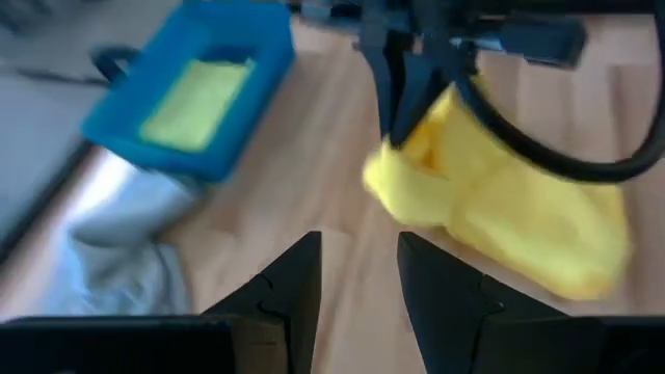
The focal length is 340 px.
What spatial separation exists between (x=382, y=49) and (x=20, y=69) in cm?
330.7

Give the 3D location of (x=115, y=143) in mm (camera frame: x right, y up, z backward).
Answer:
(-251, 53, -382)

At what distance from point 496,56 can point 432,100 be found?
0.24 m

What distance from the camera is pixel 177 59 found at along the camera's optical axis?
0.50 metres

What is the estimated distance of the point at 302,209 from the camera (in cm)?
35.8

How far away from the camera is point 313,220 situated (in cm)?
34.8

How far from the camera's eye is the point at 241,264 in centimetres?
34.0

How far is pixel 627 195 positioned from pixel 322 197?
0.28 metres

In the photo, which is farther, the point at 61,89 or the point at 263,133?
the point at 61,89

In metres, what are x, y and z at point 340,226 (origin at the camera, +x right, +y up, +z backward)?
(0.005, -0.037, -0.338)

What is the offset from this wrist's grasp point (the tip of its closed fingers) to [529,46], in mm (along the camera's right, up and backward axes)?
(94, 96, -69)

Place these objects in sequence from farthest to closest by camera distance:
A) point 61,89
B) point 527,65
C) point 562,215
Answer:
1. point 61,89
2. point 527,65
3. point 562,215

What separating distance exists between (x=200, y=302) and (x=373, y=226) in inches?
7.32

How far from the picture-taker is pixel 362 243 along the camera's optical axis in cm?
32.5

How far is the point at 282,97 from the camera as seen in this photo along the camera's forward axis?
451 mm

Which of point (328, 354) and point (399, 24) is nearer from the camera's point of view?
point (399, 24)

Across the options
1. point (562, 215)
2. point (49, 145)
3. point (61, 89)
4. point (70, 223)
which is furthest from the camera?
point (61, 89)

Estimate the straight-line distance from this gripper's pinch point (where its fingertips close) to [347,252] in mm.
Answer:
218

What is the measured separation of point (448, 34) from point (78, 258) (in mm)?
371

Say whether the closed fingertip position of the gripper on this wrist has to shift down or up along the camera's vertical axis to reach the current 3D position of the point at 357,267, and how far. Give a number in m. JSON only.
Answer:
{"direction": "down", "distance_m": 0.053}

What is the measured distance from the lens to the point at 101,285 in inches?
12.44

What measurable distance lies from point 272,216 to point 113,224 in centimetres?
15.8

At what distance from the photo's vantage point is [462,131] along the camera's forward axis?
0.963 ft

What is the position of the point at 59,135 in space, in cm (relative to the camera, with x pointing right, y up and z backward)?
(-163.4, 32.4, -197.7)

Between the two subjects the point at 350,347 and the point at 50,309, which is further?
the point at 50,309

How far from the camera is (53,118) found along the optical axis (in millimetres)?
2068

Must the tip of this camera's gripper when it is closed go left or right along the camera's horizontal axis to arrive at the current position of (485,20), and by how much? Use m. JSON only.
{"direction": "right", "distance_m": 0.077}
